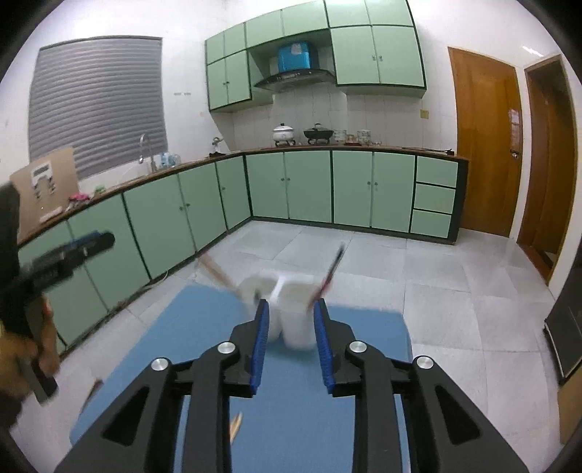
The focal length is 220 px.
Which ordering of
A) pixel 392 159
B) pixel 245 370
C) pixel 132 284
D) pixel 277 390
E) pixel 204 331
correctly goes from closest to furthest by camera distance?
pixel 245 370 → pixel 277 390 → pixel 204 331 → pixel 132 284 → pixel 392 159

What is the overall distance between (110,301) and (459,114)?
11.348ft

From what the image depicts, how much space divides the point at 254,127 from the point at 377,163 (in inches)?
67.71

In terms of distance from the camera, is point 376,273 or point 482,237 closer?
point 376,273

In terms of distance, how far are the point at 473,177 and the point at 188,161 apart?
3130 mm

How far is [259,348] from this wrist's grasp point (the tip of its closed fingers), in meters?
0.046

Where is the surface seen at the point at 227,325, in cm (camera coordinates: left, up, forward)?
(14.5, -17.6, 47.0)

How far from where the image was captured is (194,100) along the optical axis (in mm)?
2006

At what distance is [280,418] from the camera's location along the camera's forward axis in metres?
0.275

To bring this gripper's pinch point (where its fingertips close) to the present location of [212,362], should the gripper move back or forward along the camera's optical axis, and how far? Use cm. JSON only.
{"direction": "back", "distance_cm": 6.0}

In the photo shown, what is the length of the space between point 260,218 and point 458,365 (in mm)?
2311

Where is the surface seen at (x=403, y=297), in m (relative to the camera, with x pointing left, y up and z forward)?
(-0.677, -0.298, 1.208)

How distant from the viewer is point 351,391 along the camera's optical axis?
0.066 m

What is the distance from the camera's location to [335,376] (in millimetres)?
68

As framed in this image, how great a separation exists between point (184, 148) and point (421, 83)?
2.424m

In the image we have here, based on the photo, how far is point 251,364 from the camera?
0.244 ft

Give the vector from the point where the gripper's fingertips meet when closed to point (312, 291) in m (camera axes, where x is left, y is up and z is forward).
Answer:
(-0.036, -0.041, 0.257)

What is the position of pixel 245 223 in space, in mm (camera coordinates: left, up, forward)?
(517, 272, 2480)

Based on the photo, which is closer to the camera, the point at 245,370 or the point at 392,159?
the point at 245,370

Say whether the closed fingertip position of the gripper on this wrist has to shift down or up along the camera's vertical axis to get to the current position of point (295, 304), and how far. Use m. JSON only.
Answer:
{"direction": "down", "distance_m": 0.055}

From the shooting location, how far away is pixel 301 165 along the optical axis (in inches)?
79.05

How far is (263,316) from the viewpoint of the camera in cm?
10.8

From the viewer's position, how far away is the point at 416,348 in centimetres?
87.7

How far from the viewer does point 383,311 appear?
469mm

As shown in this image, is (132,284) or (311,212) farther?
(311,212)

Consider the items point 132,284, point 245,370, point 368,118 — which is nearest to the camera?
point 245,370

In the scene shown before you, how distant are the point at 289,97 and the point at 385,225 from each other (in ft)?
5.984
